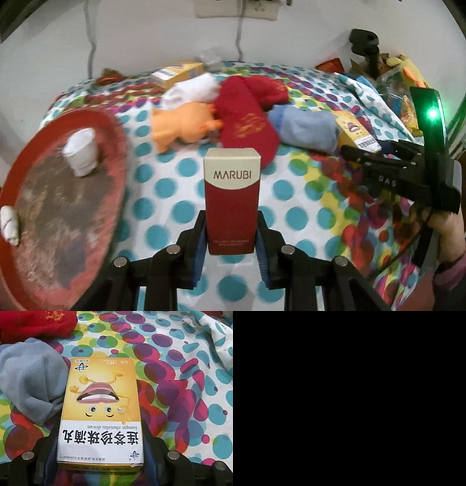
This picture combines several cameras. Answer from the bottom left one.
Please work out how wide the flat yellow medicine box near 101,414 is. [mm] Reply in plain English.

Roughly 50 millimeters.

